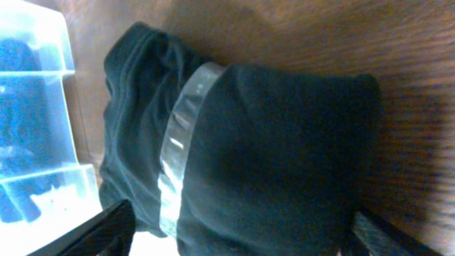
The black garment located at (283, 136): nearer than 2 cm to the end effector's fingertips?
No

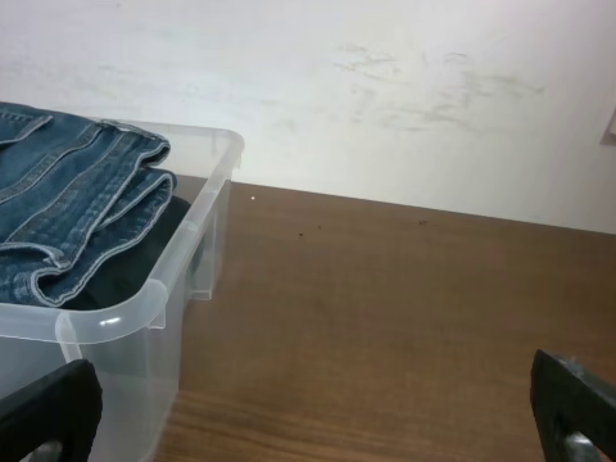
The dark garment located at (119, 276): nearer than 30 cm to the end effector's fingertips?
Yes

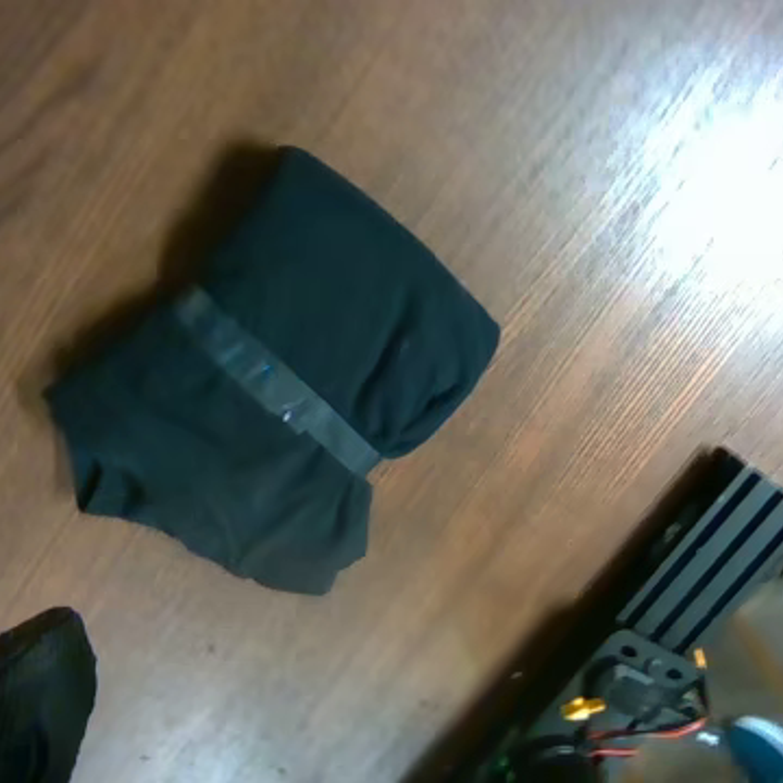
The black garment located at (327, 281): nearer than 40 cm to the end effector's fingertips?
Yes

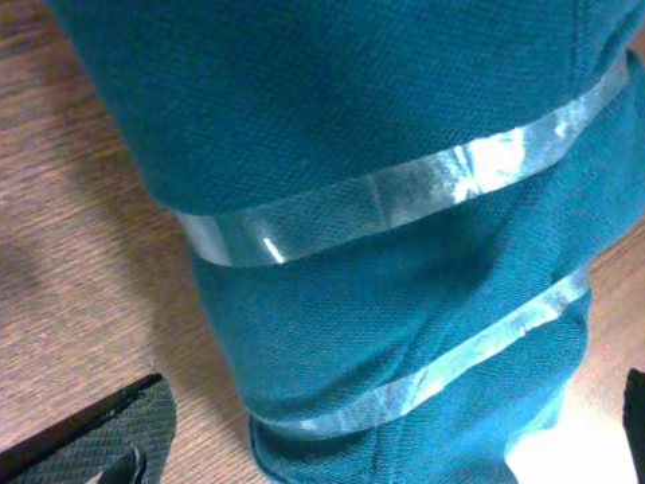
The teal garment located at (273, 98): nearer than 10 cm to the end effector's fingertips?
Yes

